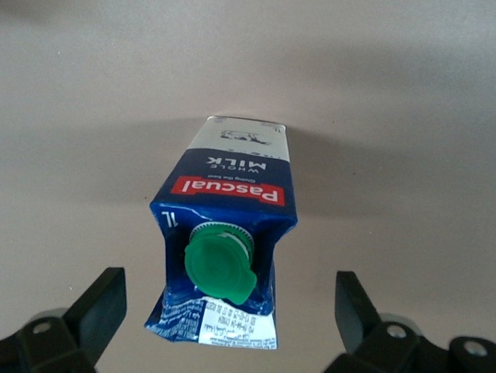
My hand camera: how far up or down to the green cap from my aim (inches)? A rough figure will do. 1 in up
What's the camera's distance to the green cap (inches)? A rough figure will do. 6 in
